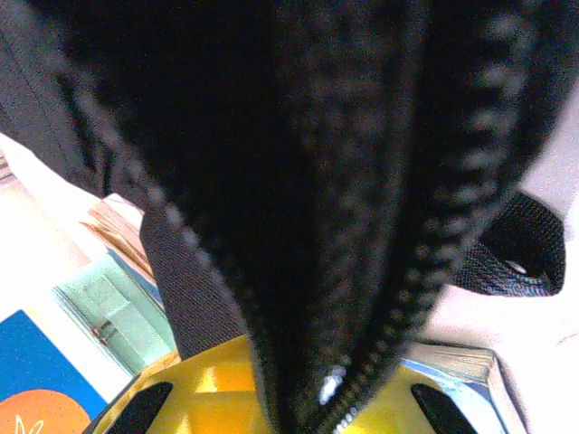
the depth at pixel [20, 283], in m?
0.619 meters.
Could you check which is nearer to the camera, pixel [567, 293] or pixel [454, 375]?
Pixel [567, 293].
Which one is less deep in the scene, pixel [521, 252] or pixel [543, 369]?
Pixel [521, 252].
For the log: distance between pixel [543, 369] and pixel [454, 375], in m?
0.033 meters.
